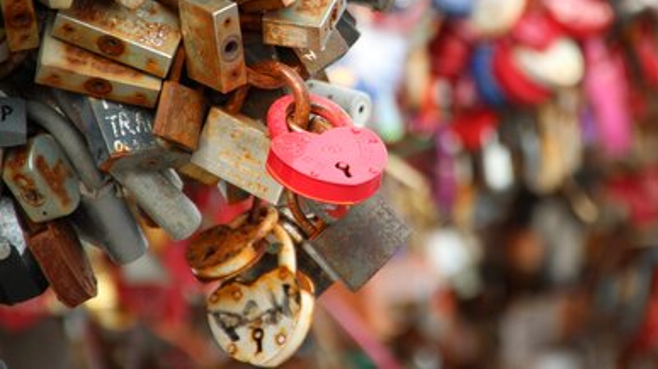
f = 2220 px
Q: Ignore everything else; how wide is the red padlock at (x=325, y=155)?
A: 5 cm
